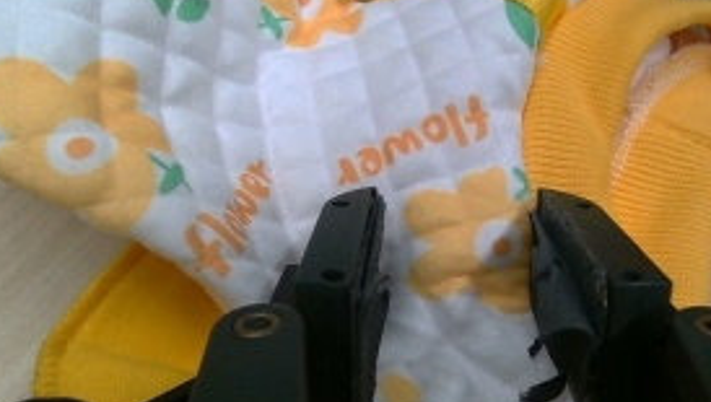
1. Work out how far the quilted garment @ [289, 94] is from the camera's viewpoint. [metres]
0.110 metres
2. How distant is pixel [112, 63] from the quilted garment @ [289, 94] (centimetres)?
3.1 centimetres
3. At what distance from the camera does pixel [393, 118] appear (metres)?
0.101 metres
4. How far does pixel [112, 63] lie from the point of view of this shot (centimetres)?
9.4 centimetres
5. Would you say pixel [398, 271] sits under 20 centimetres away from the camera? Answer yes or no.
Yes
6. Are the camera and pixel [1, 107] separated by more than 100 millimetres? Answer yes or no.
No
